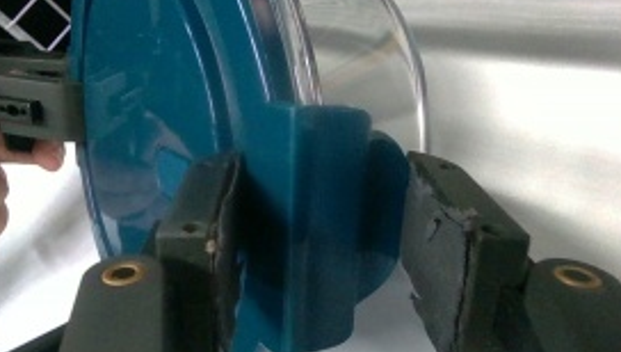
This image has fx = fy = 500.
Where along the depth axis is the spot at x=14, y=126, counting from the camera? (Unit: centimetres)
19.2 centimetres
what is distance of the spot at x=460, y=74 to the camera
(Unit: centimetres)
19.5 centimetres
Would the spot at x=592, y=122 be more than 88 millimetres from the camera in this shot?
yes
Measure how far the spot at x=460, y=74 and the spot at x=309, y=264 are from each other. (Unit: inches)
5.2 inches
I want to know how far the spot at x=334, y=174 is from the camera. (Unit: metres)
0.087 metres
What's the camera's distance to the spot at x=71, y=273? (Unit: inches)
10.9 inches
